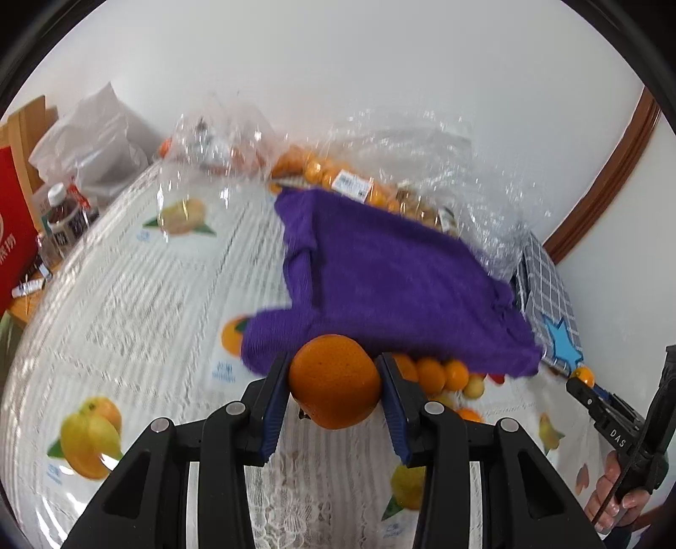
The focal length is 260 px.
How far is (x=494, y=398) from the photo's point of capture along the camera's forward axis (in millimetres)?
243

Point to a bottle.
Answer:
[64, 215]

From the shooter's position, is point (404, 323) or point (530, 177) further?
point (530, 177)

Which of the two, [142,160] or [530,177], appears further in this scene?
[530,177]

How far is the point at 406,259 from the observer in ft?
1.12

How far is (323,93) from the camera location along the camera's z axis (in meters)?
0.35

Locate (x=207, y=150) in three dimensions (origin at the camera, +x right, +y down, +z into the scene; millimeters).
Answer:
(-158, -177, 259)

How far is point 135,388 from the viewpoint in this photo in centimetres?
13.3

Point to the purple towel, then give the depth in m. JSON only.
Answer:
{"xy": [393, 287], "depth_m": 0.292}

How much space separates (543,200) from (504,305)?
193 millimetres

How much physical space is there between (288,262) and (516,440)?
8.06 inches

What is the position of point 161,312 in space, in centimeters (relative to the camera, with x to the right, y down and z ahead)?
(-14.0, 1.6, 17.7)

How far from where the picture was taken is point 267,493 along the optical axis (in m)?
0.12

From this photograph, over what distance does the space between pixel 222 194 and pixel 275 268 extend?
0.14 m

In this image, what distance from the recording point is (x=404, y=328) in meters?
0.26

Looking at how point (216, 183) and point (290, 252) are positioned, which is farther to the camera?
point (216, 183)

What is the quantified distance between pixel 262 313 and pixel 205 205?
0.18 meters

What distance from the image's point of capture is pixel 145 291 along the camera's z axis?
0.595 ft

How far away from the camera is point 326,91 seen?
347 millimetres
